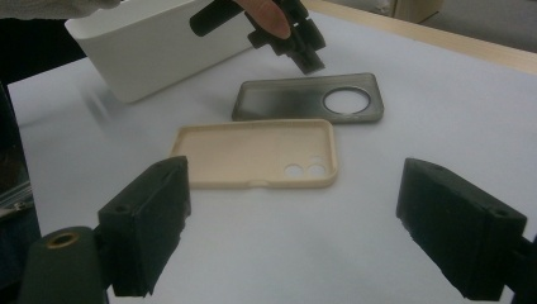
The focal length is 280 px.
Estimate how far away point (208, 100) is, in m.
0.349
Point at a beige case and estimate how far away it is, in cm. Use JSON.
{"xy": [253, 152], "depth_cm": 27.7}
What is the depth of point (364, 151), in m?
0.262
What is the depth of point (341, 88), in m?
0.333
